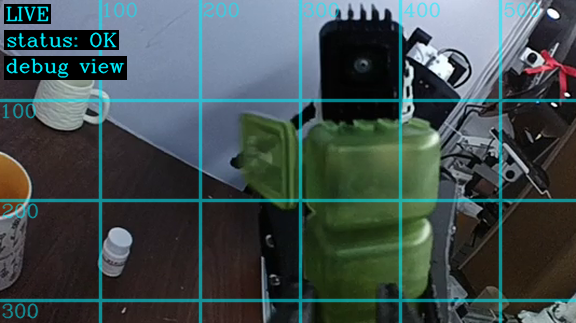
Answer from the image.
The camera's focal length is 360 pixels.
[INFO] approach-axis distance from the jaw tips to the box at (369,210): 12 mm.
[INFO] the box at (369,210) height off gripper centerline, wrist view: 24 mm up.
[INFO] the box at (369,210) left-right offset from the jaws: 6 mm to the right.
